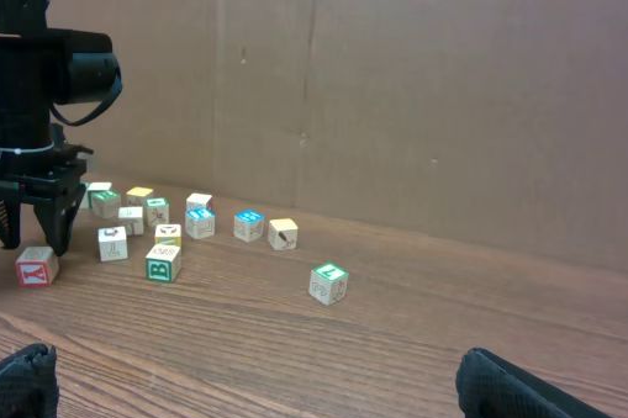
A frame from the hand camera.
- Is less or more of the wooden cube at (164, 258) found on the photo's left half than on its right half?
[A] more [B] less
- A
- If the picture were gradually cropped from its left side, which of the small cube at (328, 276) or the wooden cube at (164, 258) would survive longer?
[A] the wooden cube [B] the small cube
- B
